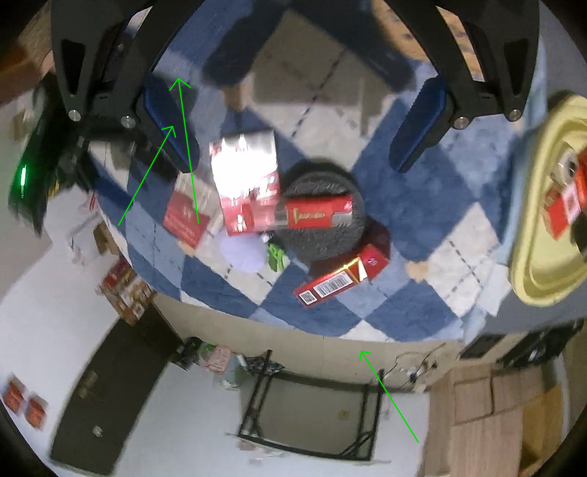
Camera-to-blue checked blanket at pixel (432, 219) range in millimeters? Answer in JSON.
{"answer_mm": 188}
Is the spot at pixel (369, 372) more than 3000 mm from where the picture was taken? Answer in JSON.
{"answer": false}
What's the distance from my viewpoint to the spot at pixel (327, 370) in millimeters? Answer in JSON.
{"answer_mm": 1443}
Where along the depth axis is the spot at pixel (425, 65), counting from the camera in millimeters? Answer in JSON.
{"answer_mm": 124}
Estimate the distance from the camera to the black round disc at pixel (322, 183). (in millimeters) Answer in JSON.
{"answer_mm": 155}
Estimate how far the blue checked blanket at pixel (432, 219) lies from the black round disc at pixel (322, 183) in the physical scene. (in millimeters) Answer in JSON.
{"answer_mm": 118}
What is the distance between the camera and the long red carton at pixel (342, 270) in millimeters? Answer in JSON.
{"answer_mm": 175}
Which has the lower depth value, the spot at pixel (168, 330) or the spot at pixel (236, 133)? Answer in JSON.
{"answer": "spot at pixel (236, 133)"}
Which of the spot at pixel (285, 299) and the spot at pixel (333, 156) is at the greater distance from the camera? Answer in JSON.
{"answer": "spot at pixel (285, 299)"}
